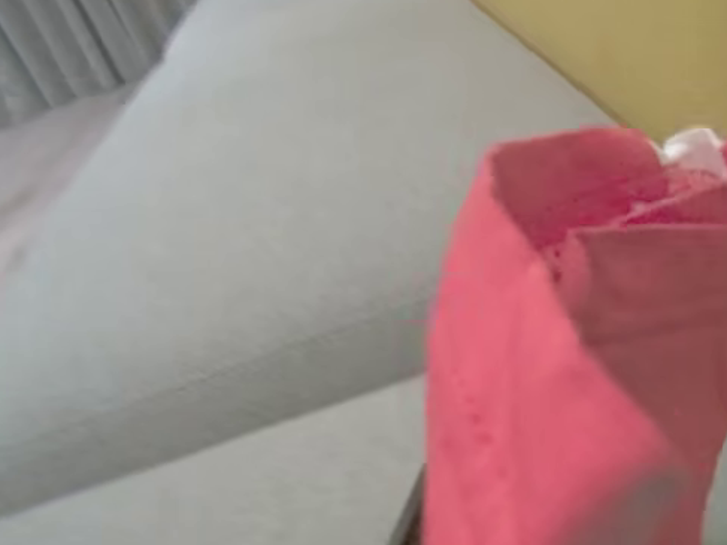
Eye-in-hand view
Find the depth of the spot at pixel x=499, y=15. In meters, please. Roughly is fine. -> 1.09m
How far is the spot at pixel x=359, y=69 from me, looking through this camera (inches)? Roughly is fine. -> 33in
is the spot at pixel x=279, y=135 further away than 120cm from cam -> nope
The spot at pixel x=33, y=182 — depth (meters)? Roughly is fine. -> 2.52m
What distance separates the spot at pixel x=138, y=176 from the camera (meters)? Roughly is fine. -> 0.76m
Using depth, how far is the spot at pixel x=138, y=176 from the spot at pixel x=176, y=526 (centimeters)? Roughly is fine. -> 53cm
